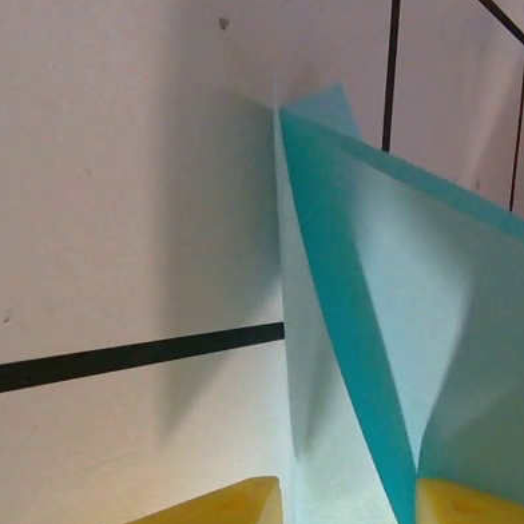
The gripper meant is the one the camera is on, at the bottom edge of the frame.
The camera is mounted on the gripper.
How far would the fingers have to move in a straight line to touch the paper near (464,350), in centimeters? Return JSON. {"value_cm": 3.4}
